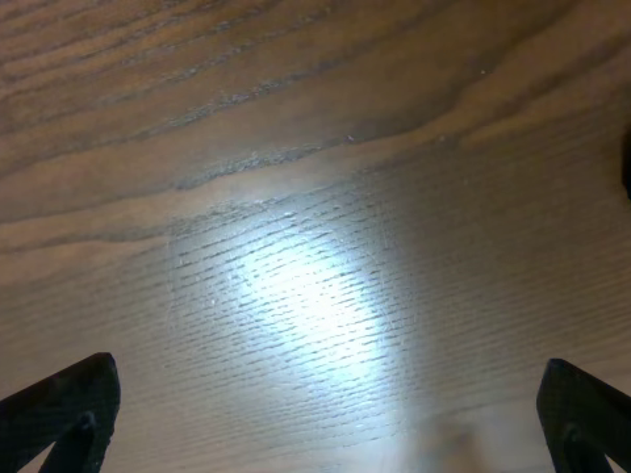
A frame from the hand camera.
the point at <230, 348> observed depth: 232 millimetres.
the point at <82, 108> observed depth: 178 millimetres.
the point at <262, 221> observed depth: 200 millimetres.
